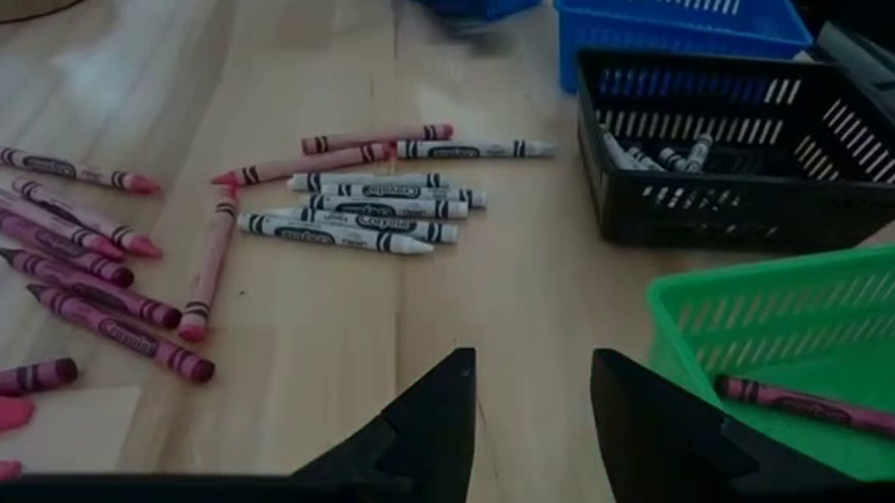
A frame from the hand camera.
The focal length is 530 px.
How far am I from the green tray at x=876, y=312, measured at the fingertips?
A. 0.177 m B. 0.380 m C. 0.121 m D. 0.259 m
A. 0.177 m
